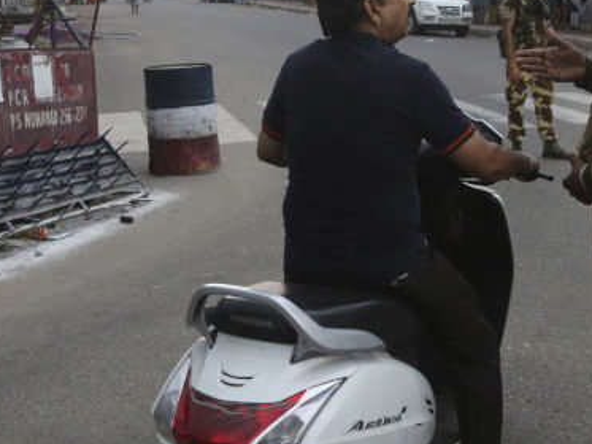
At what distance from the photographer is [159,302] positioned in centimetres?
654

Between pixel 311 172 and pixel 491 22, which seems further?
pixel 491 22

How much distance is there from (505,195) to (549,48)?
5.93 metres

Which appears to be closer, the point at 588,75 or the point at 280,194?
the point at 588,75

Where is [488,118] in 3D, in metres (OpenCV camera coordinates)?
(2.33, -1.26, 13.63)

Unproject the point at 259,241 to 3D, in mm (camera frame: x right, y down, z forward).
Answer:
(-248, 141, 8047)

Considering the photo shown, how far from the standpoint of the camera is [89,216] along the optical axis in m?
9.09

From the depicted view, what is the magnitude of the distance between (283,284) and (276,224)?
17.6 ft

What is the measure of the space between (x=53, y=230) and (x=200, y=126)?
2535 mm

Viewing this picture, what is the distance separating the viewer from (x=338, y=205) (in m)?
3.18

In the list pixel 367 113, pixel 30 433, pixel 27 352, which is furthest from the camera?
pixel 27 352

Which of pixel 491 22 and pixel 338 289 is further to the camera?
pixel 491 22

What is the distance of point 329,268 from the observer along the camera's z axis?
3.23 m

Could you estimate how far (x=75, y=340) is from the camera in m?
5.88

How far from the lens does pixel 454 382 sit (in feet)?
11.2

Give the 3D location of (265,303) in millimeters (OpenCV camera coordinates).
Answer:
(-74, 208, 2904)

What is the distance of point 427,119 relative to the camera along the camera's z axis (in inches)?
121

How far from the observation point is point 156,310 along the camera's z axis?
637cm

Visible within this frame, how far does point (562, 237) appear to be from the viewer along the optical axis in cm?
773

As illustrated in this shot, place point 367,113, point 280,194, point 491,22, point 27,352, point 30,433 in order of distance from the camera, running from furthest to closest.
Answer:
point 491,22 > point 280,194 > point 27,352 > point 30,433 > point 367,113

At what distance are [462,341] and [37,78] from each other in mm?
6359

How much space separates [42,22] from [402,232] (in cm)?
806

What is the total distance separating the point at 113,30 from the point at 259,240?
3026 cm
